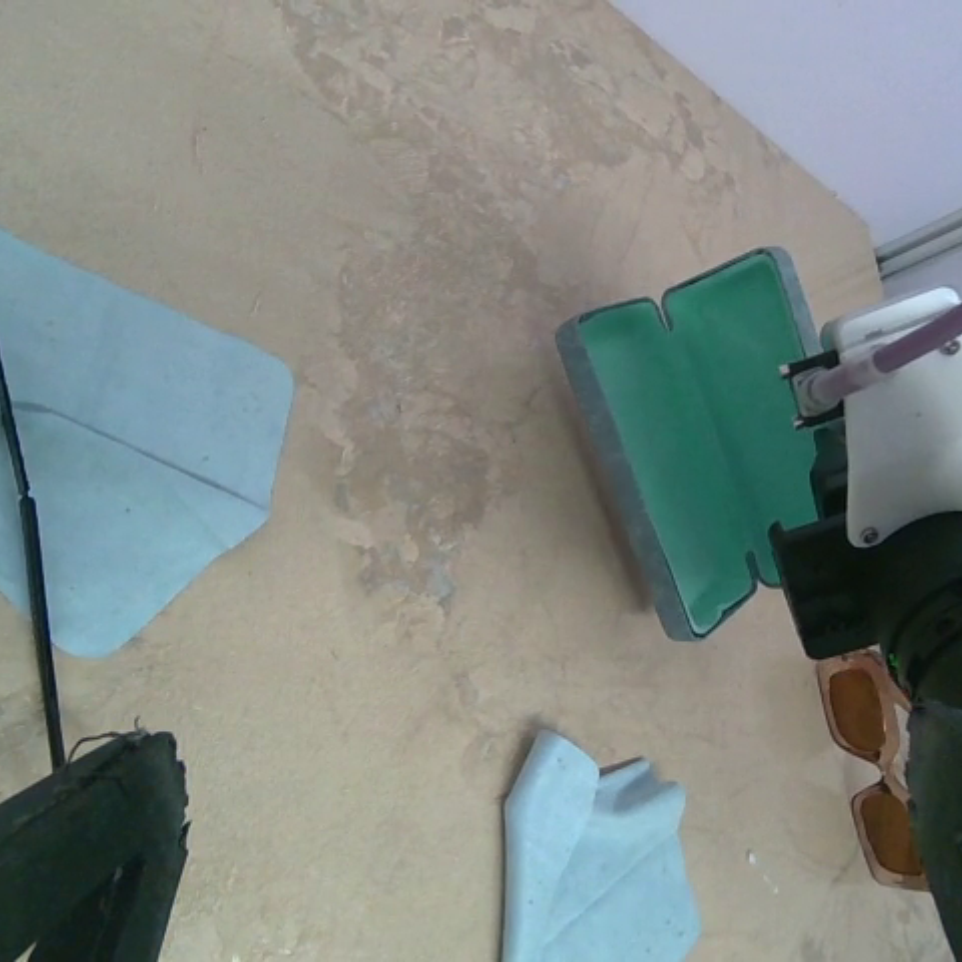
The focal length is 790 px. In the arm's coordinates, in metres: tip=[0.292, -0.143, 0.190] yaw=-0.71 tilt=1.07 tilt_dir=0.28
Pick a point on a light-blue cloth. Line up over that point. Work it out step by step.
Light-blue cloth: at (598, 886)
Going straight down, the gripper lands at: (91, 782)
Offset right in the image ≈ 0.205 m
Offset up in the image ≈ -0.042 m
Image right, in the arm's axes = (cos(yaw), sin(yaw)) = (cos(-0.71), sin(-0.71)) = (0.758, -0.652)
Image up, in the arm's axes = (-sin(yaw), cos(yaw)) = (0.652, 0.758)
Move = offset right * image right + offset up * image up = 0.205 * (0.758, -0.652) + (-0.042) * (0.652, 0.758) = (0.128, -0.165) m
Goal = tip + move = (0.292, -0.143) + (0.128, -0.165) = (0.420, -0.308) m
Length of the move = sqrt(0.128^2 + (-0.165)^2) = 0.209 m
Lined up before moving (within 0.02 m)? 0.209 >= 0.02, so no
